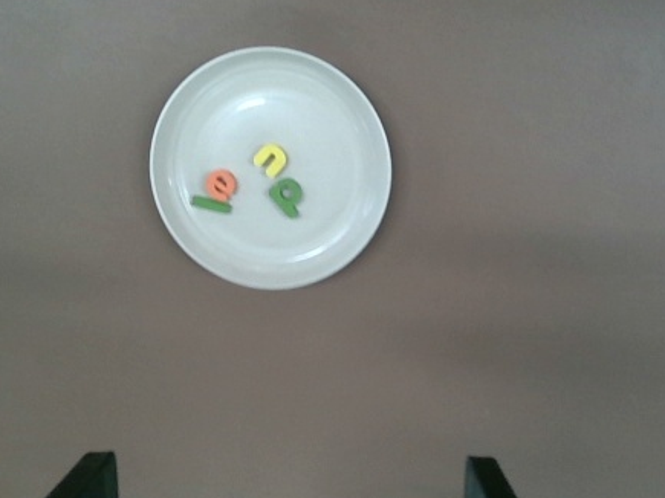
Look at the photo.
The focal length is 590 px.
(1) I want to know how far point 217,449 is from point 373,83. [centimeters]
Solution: The distance is about 37.6 centimeters.
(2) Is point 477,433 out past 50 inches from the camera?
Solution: no
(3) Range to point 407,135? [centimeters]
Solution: Maybe 50.4 centimeters.
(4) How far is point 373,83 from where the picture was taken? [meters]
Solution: It's roughly 0.494 meters from the lens.
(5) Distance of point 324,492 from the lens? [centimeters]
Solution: Close to 58.7 centimeters.
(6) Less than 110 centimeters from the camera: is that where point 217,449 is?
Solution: yes
